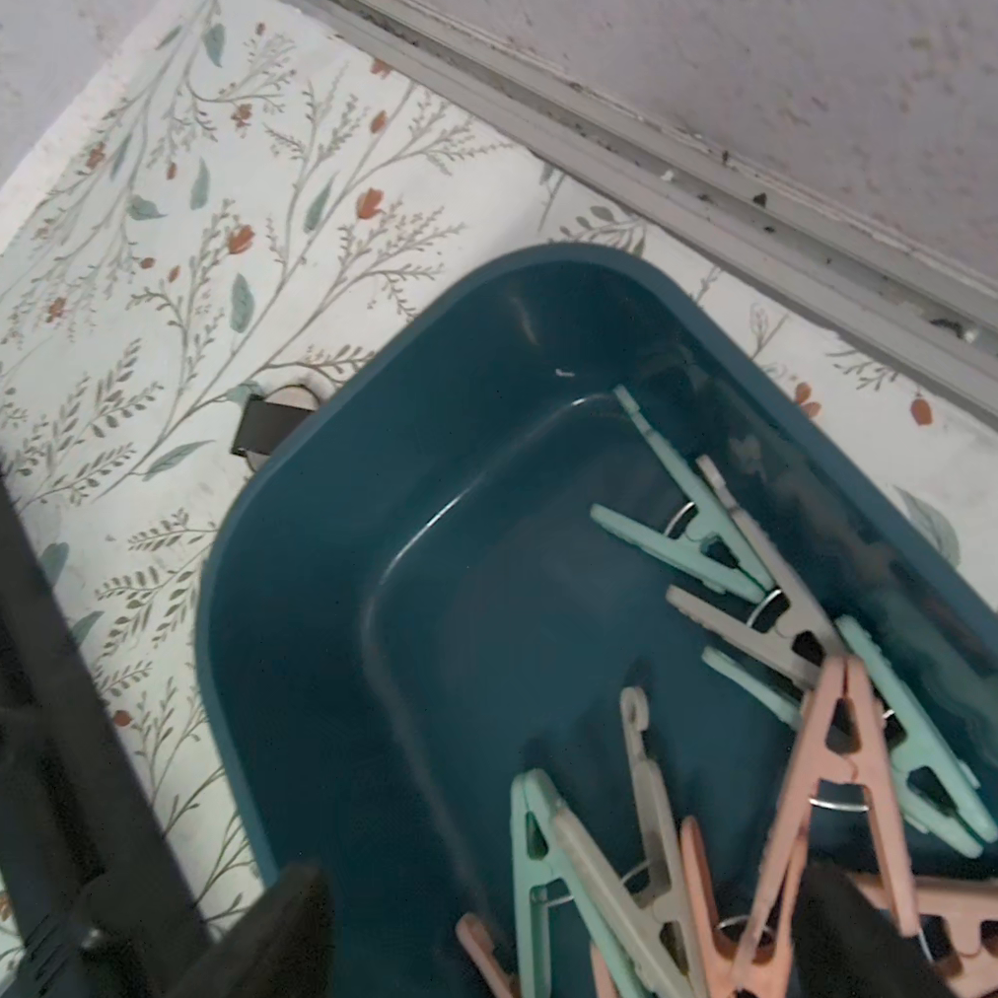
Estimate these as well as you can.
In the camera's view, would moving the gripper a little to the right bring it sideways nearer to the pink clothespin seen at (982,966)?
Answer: yes
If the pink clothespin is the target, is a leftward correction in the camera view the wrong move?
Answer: yes
